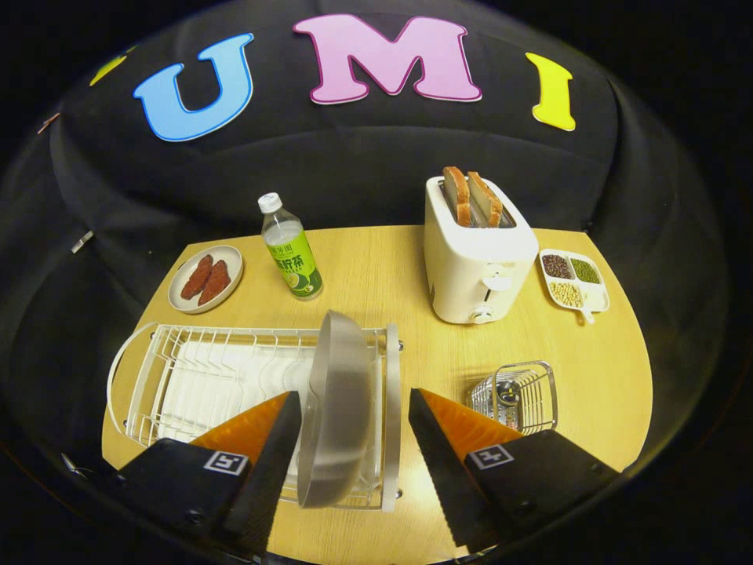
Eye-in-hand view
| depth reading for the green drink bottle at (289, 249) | 14 inches. |
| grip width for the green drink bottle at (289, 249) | 2 inches. |
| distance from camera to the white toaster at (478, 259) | 10 inches. |
